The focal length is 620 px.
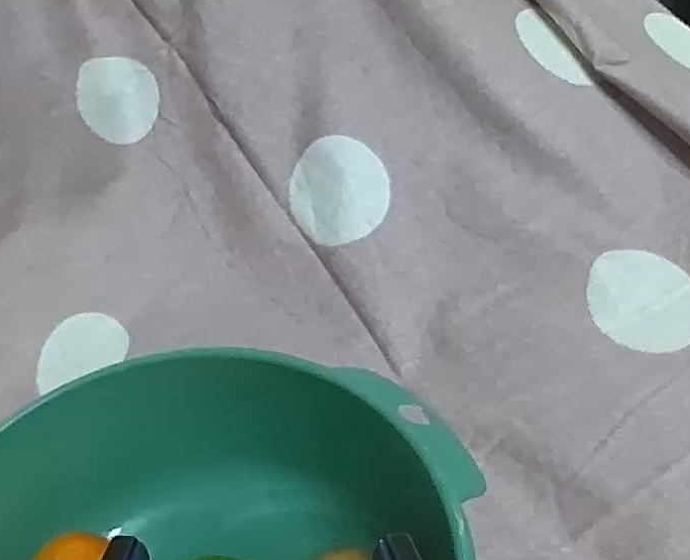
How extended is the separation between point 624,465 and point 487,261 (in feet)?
0.456

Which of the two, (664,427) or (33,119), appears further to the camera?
(33,119)

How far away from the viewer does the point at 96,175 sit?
0.402 meters

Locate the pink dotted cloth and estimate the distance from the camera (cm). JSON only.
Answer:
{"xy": [227, 123], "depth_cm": 40.2}

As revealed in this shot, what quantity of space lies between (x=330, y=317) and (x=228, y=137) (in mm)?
141

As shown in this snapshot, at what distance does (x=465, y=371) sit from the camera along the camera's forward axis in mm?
319

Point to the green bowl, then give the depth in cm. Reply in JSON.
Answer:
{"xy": [429, 475], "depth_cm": 17.2}

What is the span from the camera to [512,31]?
0.382 m

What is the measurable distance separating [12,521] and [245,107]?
289 millimetres

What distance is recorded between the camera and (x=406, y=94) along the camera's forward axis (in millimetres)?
382

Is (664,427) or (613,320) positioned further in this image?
(613,320)

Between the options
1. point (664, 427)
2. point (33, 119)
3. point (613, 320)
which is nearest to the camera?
point (664, 427)

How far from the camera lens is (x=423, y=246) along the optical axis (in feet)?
1.186

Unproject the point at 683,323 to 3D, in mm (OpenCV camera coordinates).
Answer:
(182, 16, 299)

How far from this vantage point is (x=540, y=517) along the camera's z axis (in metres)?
0.252

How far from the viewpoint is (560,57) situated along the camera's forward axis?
1.241 ft

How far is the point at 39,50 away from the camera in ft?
1.194

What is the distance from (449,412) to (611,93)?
0.769 ft

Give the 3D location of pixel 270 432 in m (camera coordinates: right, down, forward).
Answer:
(-0.029, 0.060, 0.241)
